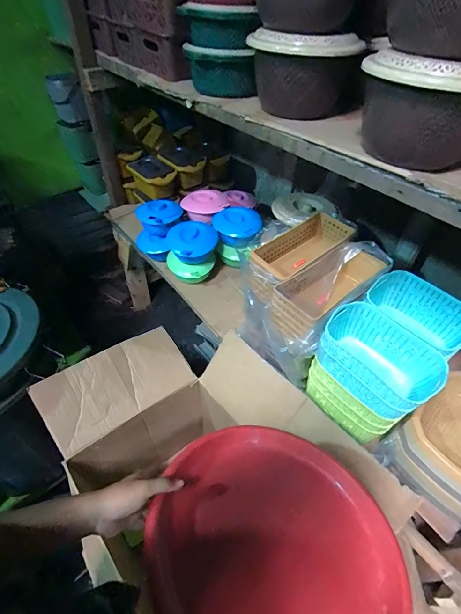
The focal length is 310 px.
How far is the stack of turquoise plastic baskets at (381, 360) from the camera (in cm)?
71.4
